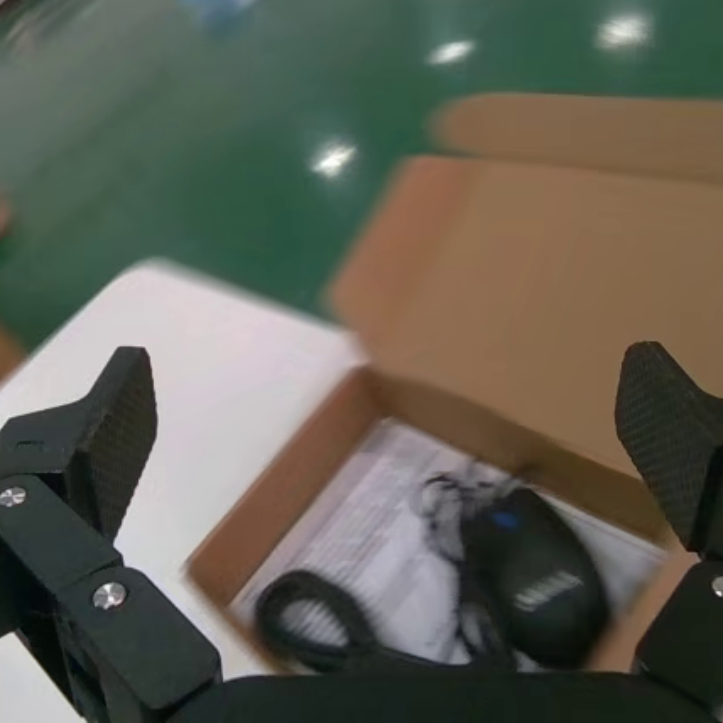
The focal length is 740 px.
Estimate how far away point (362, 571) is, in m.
0.453
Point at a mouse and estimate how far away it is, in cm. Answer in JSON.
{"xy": [527, 558], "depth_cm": 37.4}
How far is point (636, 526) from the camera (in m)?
0.391
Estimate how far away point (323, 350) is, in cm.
59.5
